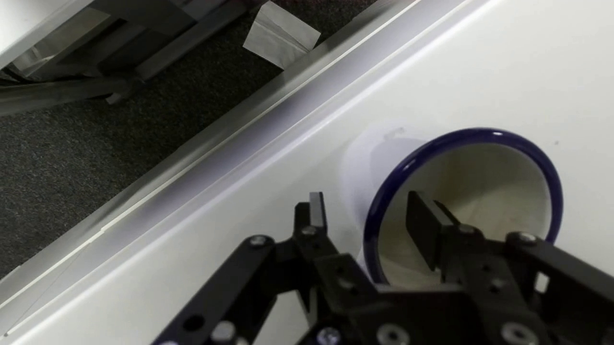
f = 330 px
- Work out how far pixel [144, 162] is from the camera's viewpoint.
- 42.8 in.
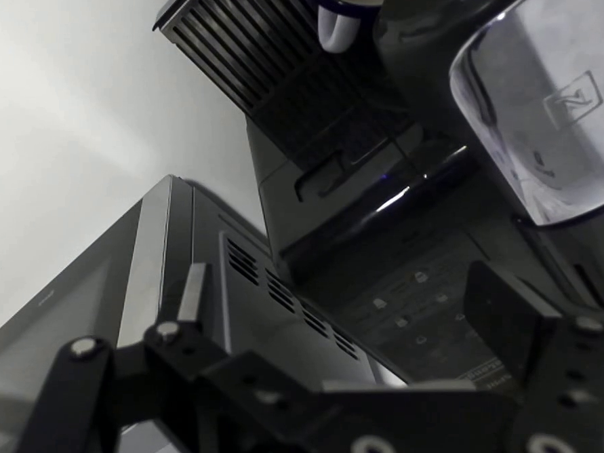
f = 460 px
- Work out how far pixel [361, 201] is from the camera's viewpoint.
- 7.9 in.
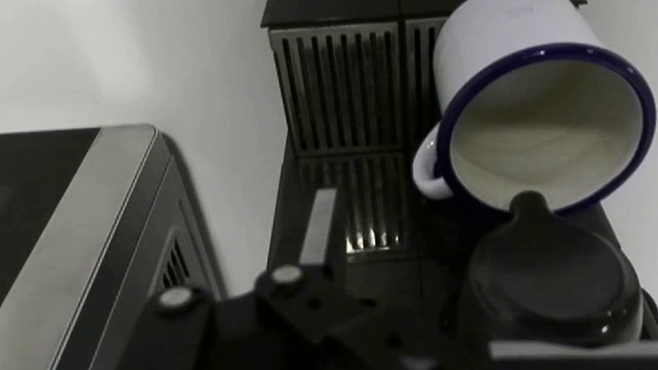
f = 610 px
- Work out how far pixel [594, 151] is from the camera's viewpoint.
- 10.9 in.
